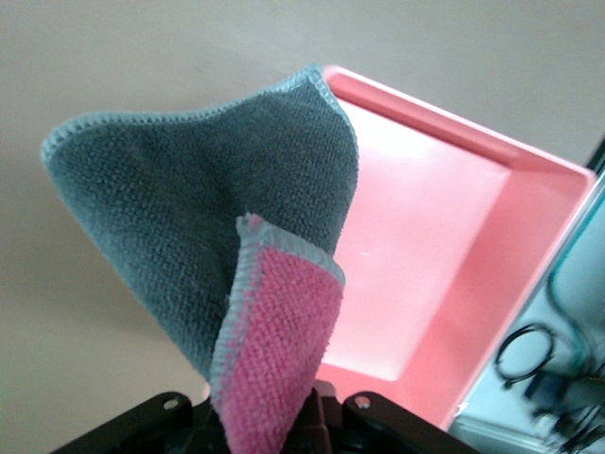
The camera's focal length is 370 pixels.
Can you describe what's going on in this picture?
A black gripper at the bottom of the view is holding a folded cloth that is blue-grey on one side and pink on the other. Behind it is an empty pink tray on a plain pale surface. Some dark cables lie near the right edge.

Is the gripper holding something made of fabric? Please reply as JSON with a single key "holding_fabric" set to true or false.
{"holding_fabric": true}

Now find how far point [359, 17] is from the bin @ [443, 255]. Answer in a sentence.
The bin @ [443, 255] and point [359, 17] are 26.7 centimetres apart.

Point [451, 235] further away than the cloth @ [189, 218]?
yes

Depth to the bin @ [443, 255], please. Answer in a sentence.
In this image, the depth of the bin @ [443, 255] is roughly 42.2 centimetres.

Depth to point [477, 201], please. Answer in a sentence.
In this image, the depth of point [477, 201] is roughly 40.3 centimetres.

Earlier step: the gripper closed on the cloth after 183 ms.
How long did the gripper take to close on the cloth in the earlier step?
183 ms

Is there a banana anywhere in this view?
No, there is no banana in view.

